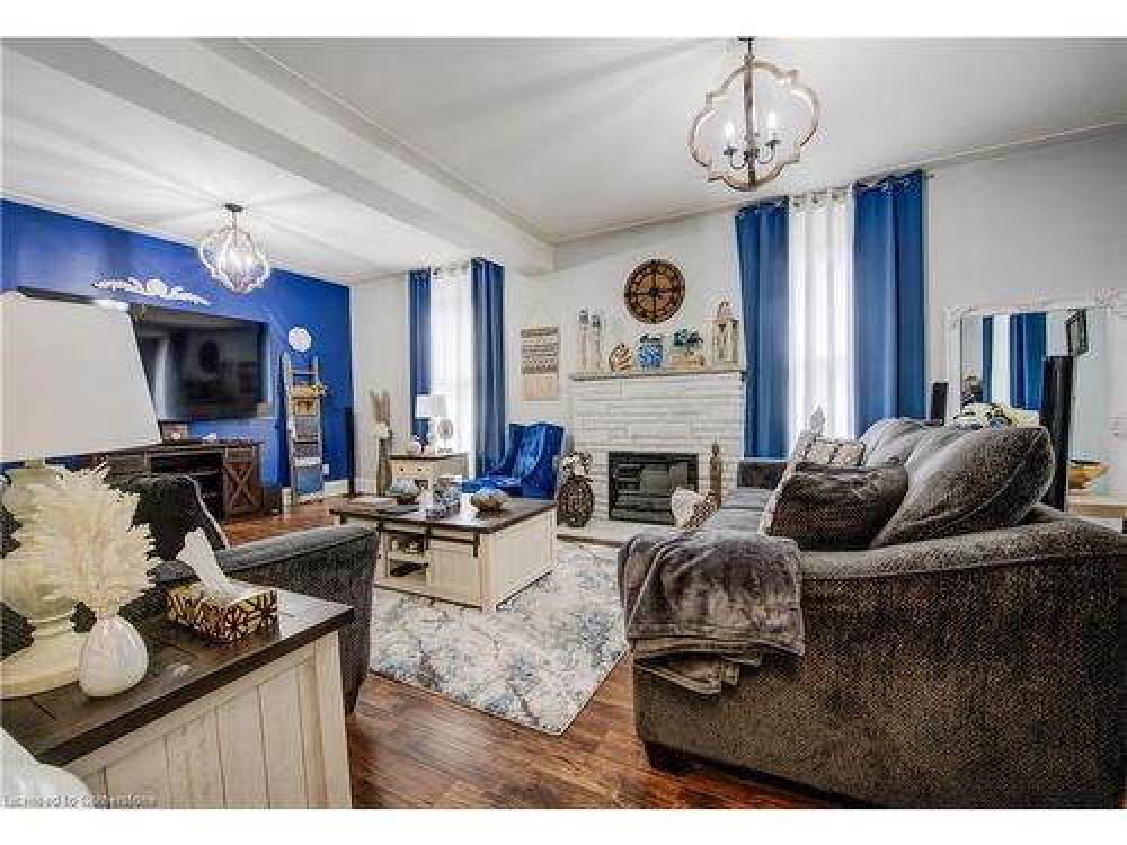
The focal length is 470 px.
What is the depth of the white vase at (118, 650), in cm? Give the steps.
Endpoints: (113, 614), (113, 696)
Physical size ≈ 12.4 cm
Size in the image = 696 − 614 = 82 px
Depth = focal length × physical size / size in the image = 470 × 12.4 / 82 = 71.1 cm
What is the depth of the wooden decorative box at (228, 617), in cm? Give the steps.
Endpoints: (166, 611), (277, 618)
Physical size ≈ 21.2 cm
Size in the image = √((277 − 166)² + (618 − 611)²) = 111 px
Depth = focal length × physical size / size in the image = 470 × 21.2 / 111 = 89.8 cm
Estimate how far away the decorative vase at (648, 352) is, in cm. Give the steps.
Endpoints: (649, 334), (649, 370)
Physical size ≈ 31.2 cm
Size in the image = 370 − 334 = 36 px
Depth = focal length × physical size / size in the image = 470 × 31.2 / 36 = 407.3 cm
